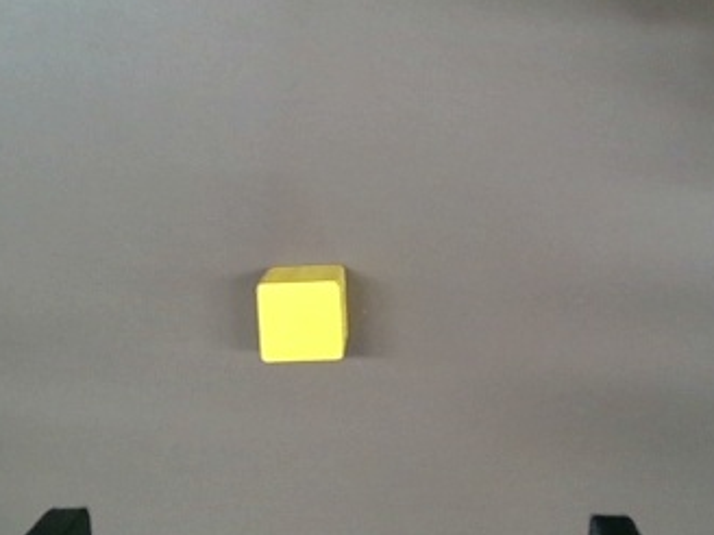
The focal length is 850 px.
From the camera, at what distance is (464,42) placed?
20.35 inches

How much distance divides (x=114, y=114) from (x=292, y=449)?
25.0cm

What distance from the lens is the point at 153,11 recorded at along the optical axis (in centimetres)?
52.4

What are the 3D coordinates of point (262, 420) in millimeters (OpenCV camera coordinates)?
(-63, 103, 578)

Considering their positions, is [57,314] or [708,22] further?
[57,314]

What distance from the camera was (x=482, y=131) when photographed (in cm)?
52.8

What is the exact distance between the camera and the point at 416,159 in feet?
1.754

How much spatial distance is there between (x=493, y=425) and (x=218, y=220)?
228mm

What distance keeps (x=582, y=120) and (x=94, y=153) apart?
0.311 m

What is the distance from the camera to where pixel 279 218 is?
54.8cm

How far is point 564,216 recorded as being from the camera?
0.537m

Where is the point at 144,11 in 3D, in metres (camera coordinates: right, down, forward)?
(-0.132, -0.160, 0.525)

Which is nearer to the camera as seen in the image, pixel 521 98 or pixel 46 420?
pixel 521 98

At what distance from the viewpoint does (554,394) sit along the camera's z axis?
0.563 m

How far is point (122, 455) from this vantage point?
0.589 meters

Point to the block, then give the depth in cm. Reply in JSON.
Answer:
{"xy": [301, 314], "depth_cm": 50.9}

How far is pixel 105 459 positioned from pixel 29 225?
16.8cm
